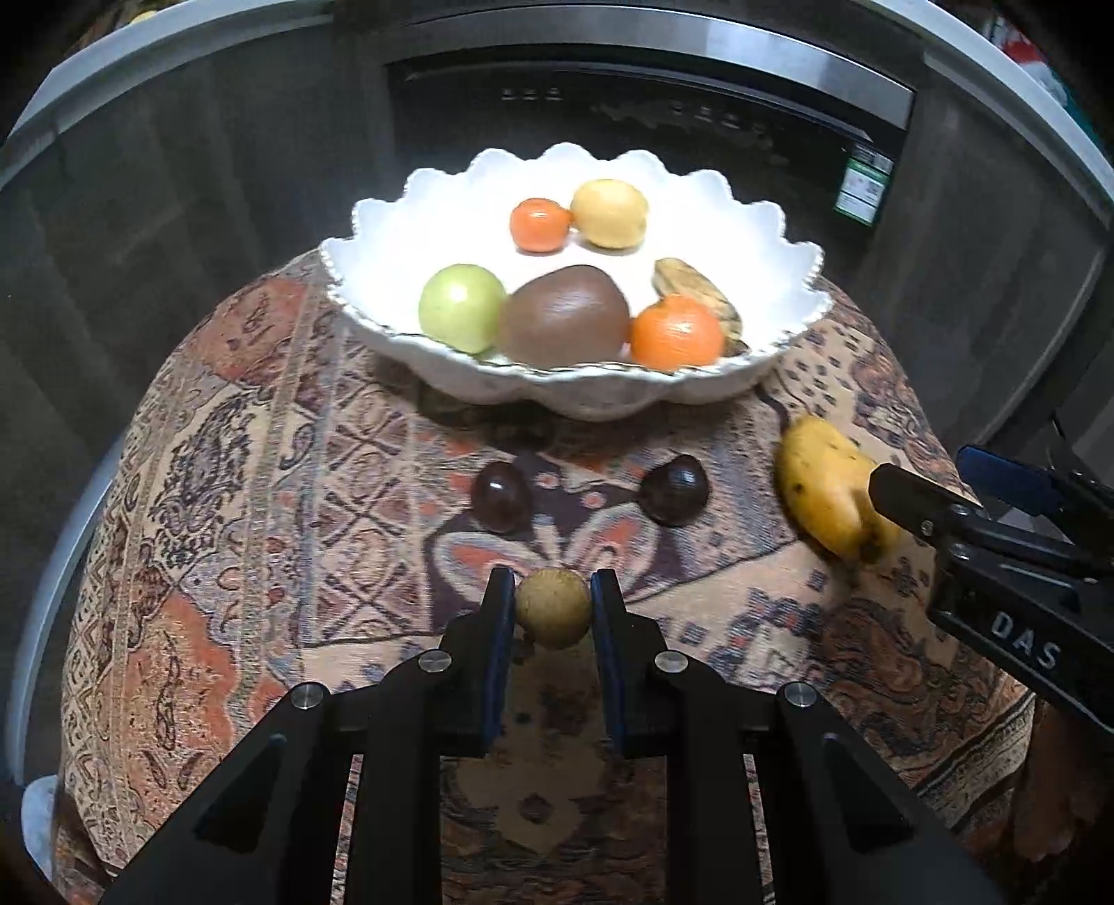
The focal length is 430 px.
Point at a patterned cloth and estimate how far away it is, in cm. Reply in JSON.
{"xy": [287, 529], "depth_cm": 17.1}
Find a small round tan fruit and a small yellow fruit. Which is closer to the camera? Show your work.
Small round tan fruit: pixel (551, 598), depth ≈ 10.9 cm
Small yellow fruit: pixel (609, 209), depth ≈ 25.4 cm
Comparison: 10.9 < 25.4
Answer: small round tan fruit
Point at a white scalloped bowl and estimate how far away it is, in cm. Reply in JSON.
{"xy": [446, 218], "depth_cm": 26.9}
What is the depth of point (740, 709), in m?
0.064
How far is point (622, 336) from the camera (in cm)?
18.8
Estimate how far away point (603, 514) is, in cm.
18.0
